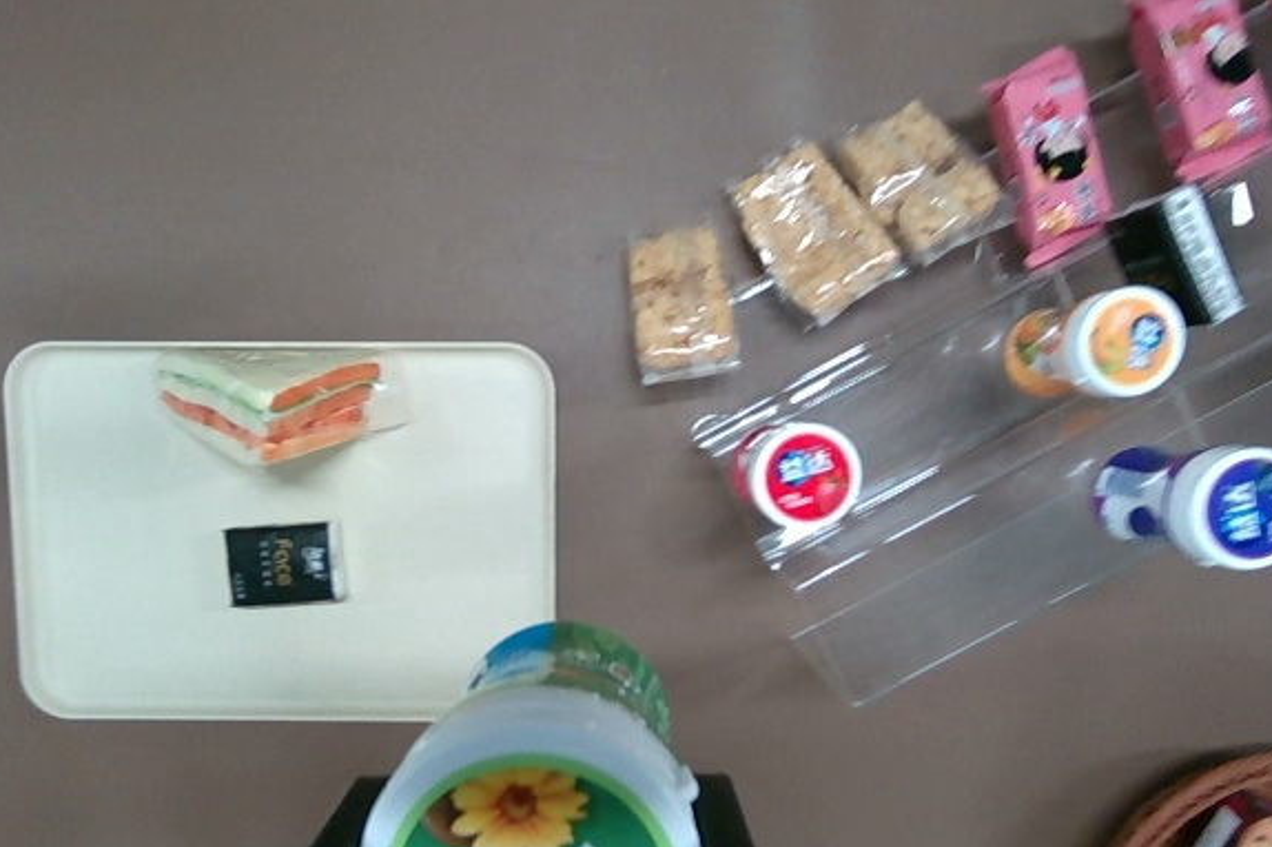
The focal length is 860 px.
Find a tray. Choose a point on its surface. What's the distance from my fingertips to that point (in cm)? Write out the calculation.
Where the fingertips would meet: pixel (547, 807), depth ≈ 15.5 cm
Tray: pixel (131, 633), depth ≈ 60.8 cm
Forward = object depth − fingertip depth = 60.8 − 15.5 = 45.3 cm
Right of the fingertips ≈ -32.7 cm
Down from the fingertips ≈ 3.2 cm
Straight-line distance = √(forward² + right² + down²) = √(45.3² + (-32.7)² + 3.2²) = 56.0 cm
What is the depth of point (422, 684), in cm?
61.2
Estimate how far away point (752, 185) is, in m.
0.56
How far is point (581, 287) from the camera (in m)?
0.59
